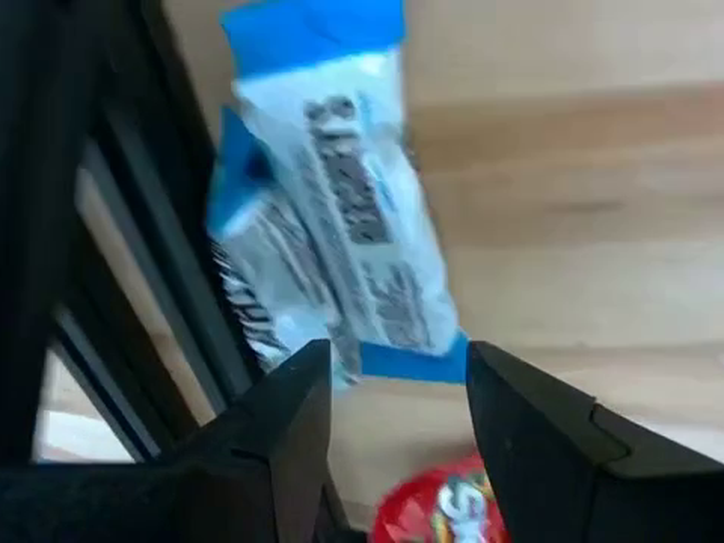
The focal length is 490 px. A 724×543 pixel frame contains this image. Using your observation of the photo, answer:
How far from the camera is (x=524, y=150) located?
3.84 inches

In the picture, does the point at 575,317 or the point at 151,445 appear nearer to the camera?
the point at 575,317

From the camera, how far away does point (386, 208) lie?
96mm

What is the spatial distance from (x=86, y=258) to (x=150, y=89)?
0.219 ft

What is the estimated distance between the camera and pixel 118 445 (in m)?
0.229

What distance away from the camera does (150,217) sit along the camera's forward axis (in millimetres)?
108

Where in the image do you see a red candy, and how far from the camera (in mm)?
[439,510], 158 mm

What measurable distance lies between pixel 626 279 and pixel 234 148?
0.292 ft

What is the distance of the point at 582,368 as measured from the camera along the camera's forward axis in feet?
0.417

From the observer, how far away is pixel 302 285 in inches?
4.25

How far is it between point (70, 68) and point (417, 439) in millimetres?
143

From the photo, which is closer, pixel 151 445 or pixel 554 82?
pixel 554 82

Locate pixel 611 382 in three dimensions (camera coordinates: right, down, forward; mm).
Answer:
(65, 29, 127)

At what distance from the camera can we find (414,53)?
93 millimetres

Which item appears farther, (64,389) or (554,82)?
(64,389)

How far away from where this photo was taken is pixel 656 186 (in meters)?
0.094

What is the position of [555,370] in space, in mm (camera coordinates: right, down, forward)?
(51, 26, 130)

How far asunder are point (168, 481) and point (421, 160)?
85 mm
